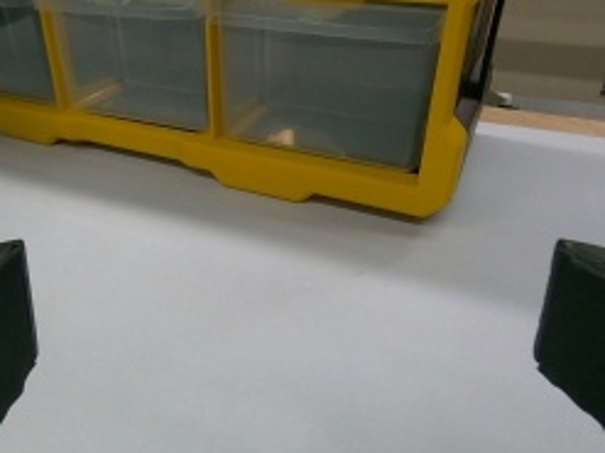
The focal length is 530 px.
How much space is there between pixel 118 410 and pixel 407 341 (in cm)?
11.1

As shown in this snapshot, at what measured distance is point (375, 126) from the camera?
277mm

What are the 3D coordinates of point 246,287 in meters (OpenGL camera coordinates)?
(-0.025, -0.027, -0.235)

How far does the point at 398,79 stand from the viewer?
260 millimetres

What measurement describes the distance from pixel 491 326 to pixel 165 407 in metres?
0.130

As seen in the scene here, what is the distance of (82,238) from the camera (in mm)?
261

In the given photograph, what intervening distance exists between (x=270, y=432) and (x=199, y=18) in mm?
210

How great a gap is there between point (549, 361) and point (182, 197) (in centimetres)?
23.7

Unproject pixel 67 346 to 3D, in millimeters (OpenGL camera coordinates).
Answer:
(-92, -47, -198)

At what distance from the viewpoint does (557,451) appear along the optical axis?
0.575 ft

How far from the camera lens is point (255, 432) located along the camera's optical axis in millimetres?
172

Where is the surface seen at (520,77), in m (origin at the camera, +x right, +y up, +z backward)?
(0.525, 0.365, -1.367)

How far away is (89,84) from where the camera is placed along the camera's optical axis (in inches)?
13.21

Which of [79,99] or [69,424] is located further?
[79,99]

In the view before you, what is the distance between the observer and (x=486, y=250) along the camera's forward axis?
267 mm

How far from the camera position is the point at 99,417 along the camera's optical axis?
172 millimetres

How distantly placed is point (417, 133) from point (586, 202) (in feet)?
0.373

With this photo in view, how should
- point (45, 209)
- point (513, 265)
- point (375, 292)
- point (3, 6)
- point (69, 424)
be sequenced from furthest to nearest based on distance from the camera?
point (3, 6), point (45, 209), point (513, 265), point (375, 292), point (69, 424)

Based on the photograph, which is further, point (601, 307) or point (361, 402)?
point (361, 402)

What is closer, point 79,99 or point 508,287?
point 508,287

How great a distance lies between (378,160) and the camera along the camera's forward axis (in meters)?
0.284

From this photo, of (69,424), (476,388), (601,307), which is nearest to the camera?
(601,307)

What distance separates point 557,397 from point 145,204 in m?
0.212
